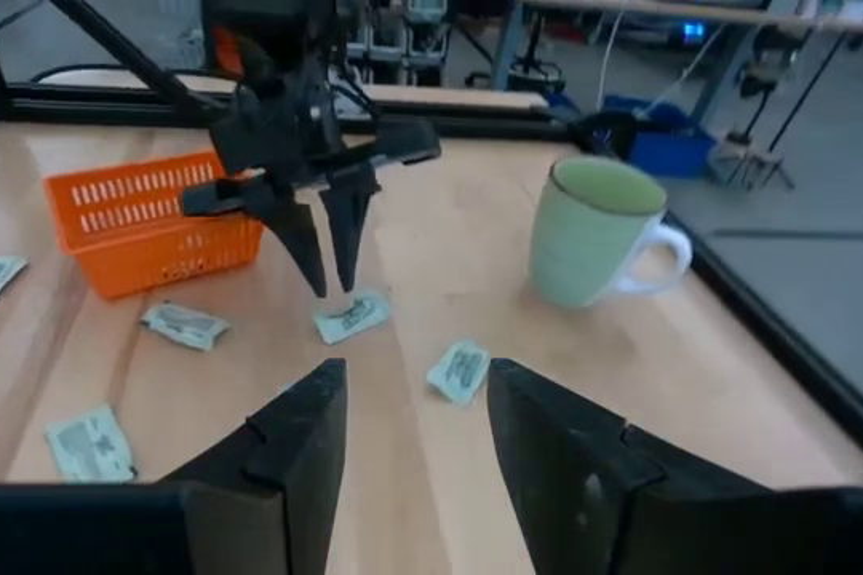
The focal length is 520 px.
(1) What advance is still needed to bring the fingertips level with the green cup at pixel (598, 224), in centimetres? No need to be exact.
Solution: about 26 centimetres
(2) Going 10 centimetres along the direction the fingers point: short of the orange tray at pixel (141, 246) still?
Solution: yep
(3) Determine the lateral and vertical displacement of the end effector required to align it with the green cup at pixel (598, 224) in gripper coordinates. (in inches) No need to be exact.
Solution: right by 6 inches, down by 1 inch
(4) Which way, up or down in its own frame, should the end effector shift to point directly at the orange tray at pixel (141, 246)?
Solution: down
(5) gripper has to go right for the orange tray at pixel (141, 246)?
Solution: nope
